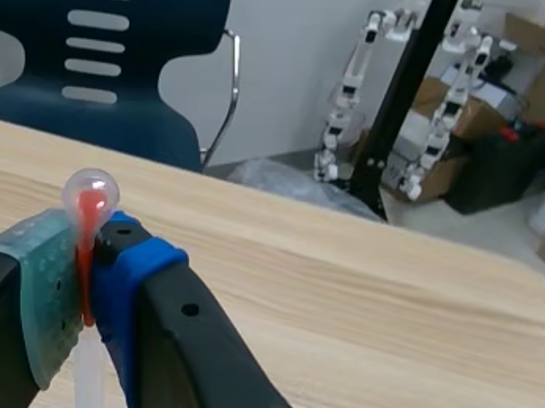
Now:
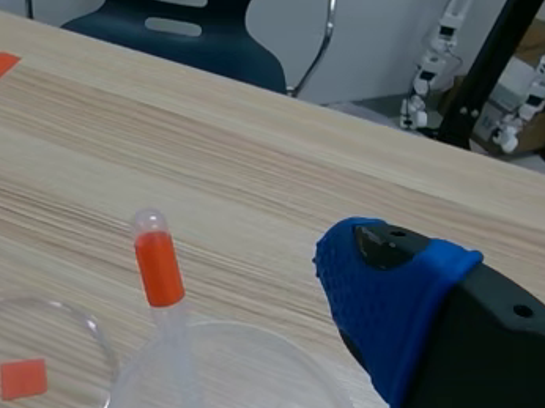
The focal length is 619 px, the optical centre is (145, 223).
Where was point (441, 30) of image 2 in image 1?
[344, 89]
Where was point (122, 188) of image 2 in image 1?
hidden
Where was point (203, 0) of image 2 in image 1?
[117, 69]
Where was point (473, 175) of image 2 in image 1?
[349, 236]
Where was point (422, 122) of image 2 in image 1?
[334, 174]
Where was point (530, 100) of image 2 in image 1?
[428, 150]
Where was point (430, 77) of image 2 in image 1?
[338, 133]
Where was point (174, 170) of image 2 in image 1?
hidden
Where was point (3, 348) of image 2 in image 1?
out of view
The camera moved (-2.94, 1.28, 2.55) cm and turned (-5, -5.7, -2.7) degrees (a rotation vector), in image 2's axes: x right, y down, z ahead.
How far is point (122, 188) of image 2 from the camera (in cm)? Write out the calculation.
In image 1: hidden, so can't triangulate
Estimated depth ≈ 39.8 cm
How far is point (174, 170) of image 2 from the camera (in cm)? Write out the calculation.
In image 1: hidden, so can't triangulate
Estimated depth ≈ 41.9 cm
